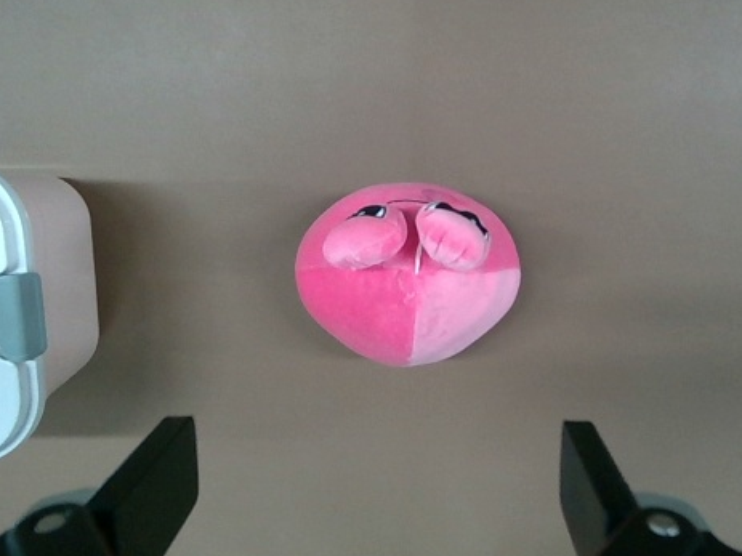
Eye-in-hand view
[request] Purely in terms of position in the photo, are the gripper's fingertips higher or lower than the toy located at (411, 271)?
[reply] lower
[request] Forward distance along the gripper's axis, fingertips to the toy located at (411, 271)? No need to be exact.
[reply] about 0.29 metres
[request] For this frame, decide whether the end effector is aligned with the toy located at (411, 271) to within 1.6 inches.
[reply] yes
